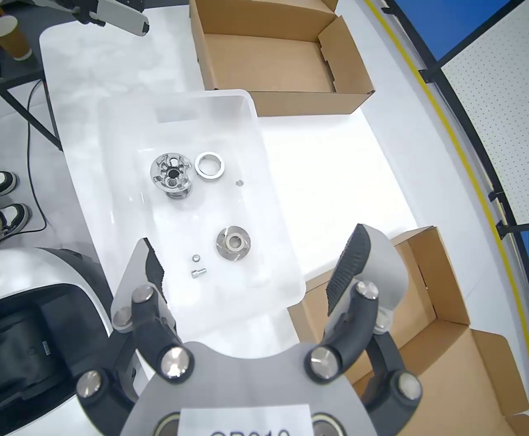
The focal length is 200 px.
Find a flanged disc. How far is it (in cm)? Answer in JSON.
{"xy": [234, 244], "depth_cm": 32.1}
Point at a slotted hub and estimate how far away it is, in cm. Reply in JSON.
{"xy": [171, 176], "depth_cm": 27.7}
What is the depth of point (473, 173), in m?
1.314
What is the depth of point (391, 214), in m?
0.415
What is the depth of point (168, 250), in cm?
29.7
